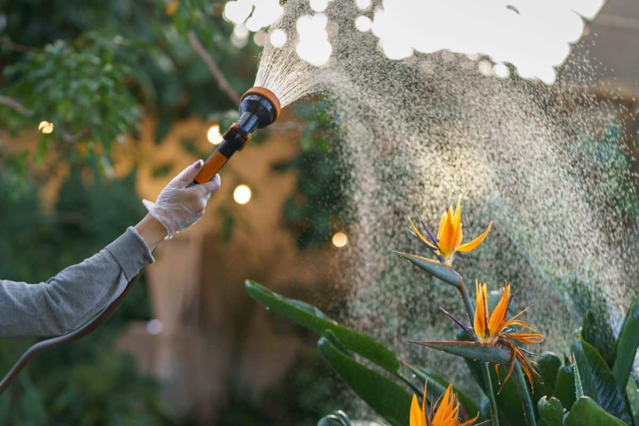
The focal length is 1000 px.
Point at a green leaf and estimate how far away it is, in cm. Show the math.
Position in the image: (322, 325)
Edges: (245, 284), (398, 363)
Size in pixels = √((398 − 245)² + (363 − 284)²) = 172 px
Actual size ≈ 29.5 cm
Depth = focal length × actual size ÷ size in pixels = 1000 × 29.5 ÷ 172 = 171.5 cm
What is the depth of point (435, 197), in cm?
237.7
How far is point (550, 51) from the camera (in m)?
2.23
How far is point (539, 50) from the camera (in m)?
2.24
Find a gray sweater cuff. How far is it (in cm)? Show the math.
Position in the image: (130, 252)
Edges: (124, 233), (137, 272)
Size in pixels = √((137 − 124)² + (272 − 233)²) = 41 px
Actual size ≈ 5.9 cm
Depth = focal length × actual size ÷ size in pixels = 1000 × 5.9 ÷ 41 = 143.9 cm
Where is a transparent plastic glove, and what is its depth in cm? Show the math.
Position in the image: (182, 201)
Edges: (161, 223), (216, 174)
Size in pixels = √((216 − 161)² + (223 − 174)²) = 74 px
Actual size ≈ 10.9 cm
Depth = focal length × actual size ÷ size in pixels = 1000 × 10.9 ÷ 74 = 147.3 cm
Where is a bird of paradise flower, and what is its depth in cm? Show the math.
Position in the image: (498, 330)
Edges: (442, 310), (540, 377)
Size in pixels = √((540 − 442)² + (377 − 310)²) = 119 px
Actual size ≈ 16.1 cm
Depth = focal length × actual size ÷ size in pixels = 1000 × 16.1 ÷ 119 = 135.3 cm
